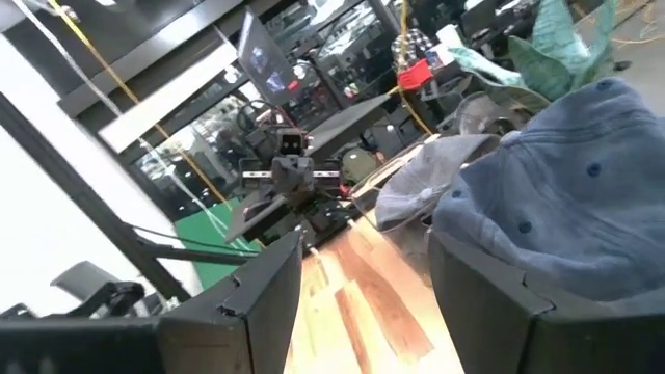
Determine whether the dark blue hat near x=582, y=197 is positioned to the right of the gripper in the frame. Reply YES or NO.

YES

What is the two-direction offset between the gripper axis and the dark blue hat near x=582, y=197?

16.5 centimetres right, then 3.6 centimetres down.

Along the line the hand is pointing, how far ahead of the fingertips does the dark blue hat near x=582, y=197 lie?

12.7 centimetres forward.

